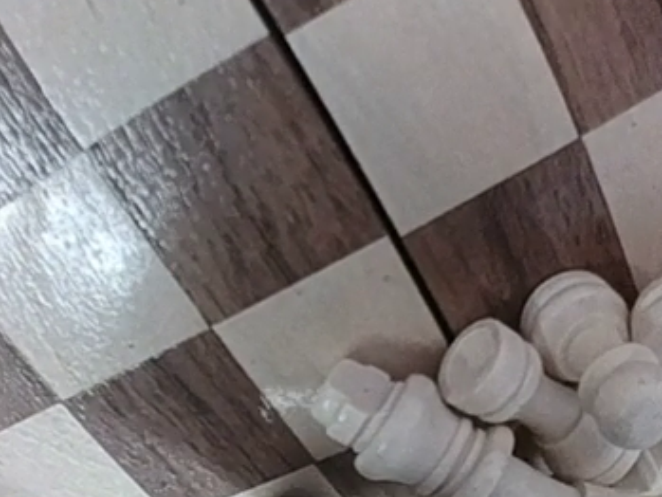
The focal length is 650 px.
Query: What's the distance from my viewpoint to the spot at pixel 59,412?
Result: 9.8 cm
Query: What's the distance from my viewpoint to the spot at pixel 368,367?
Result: 9.3 cm
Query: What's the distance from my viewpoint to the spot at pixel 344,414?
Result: 8.5 cm
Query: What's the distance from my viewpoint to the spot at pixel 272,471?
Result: 10.4 cm
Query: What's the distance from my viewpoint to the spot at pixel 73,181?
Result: 8.1 cm
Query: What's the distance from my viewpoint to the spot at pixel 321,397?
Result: 8.7 cm
